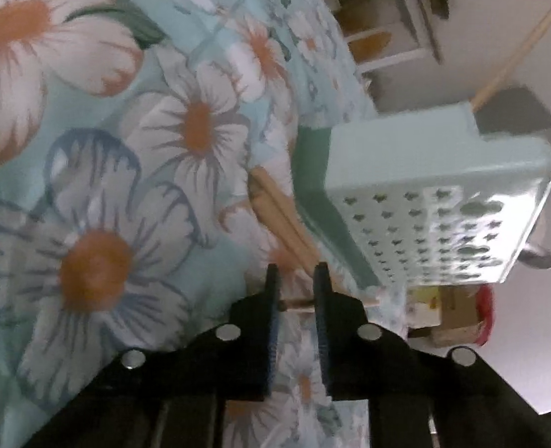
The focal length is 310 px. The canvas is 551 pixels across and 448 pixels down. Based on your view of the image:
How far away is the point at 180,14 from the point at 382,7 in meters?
1.983

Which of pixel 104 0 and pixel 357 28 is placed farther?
pixel 357 28

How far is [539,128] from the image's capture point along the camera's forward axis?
140.0 cm

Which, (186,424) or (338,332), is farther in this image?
(338,332)

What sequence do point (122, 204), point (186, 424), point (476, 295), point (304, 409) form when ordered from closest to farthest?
point (186, 424)
point (122, 204)
point (304, 409)
point (476, 295)

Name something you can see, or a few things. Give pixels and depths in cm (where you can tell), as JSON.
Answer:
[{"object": "floral cloth", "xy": [44, 75], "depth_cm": 4.9}, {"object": "thin wooden chopstick", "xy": [298, 304]}, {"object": "pale green holder", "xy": [437, 205]}]

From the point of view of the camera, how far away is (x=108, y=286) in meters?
0.064

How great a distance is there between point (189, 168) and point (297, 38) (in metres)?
0.164

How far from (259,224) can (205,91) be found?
0.055 m

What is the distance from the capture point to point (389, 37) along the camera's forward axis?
1.683 meters

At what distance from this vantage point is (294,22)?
200mm

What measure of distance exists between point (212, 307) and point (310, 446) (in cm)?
9.6

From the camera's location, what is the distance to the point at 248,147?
0.398ft

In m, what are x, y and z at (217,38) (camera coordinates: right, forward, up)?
(-0.025, 0.110, 0.076)

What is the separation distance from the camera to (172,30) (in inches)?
3.45

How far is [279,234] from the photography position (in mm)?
135

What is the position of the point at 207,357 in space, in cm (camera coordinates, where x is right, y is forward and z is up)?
(-1.6, 6.6, -3.1)

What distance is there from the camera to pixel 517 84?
5.568ft
